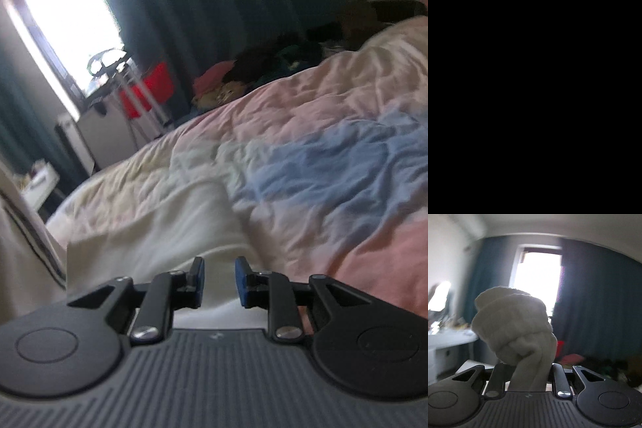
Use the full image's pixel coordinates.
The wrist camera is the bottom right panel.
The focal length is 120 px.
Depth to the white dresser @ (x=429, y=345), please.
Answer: About 85.3 cm
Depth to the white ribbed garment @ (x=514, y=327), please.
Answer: About 9.0 cm
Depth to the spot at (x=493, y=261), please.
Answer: About 184.4 cm
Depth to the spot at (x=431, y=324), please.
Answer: About 113.1 cm
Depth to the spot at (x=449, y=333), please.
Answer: About 116.6 cm
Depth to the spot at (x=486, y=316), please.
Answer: About 9.3 cm
